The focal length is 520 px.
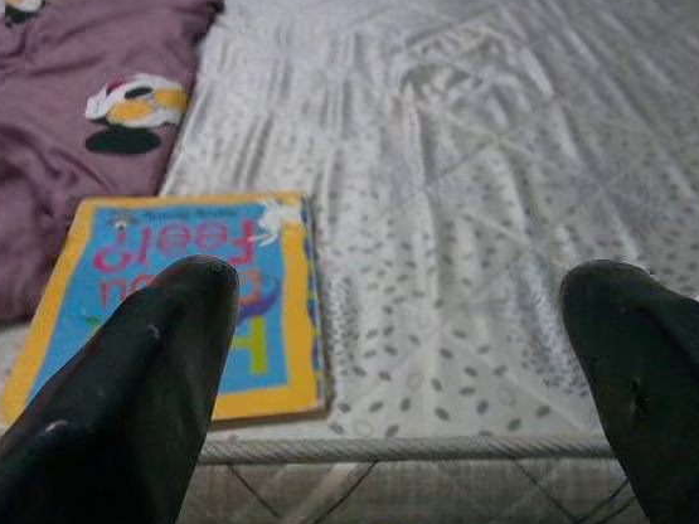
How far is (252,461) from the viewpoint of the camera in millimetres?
262

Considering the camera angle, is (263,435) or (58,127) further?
(58,127)

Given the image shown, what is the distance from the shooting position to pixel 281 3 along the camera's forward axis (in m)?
0.688

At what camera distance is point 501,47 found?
0.572m

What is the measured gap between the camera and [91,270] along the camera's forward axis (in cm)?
33.5

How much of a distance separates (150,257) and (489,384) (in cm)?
22.9

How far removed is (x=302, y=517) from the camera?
266 mm

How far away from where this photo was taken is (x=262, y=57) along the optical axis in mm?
576

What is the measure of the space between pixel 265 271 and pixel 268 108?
0.221 meters

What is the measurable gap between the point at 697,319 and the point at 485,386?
222mm

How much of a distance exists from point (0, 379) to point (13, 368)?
0.016 metres

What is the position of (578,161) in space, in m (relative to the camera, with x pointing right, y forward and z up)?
(0.189, 0.414, 0.082)

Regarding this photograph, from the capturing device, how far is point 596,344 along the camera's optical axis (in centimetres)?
8.7

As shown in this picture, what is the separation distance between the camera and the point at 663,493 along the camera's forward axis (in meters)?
0.069

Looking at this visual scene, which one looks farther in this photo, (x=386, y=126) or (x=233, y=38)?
(x=233, y=38)

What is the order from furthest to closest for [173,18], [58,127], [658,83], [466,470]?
[173,18] → [658,83] → [58,127] → [466,470]

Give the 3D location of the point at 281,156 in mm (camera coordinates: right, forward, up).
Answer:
(-58, 439, 89)

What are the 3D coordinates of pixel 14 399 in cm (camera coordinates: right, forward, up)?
(-17.2, 27.2, -7.1)

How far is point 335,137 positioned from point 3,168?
246mm

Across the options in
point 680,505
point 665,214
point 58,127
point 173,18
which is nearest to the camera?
point 680,505

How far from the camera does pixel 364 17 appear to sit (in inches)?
25.45

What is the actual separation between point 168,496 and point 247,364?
220mm

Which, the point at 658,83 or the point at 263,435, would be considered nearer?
the point at 263,435
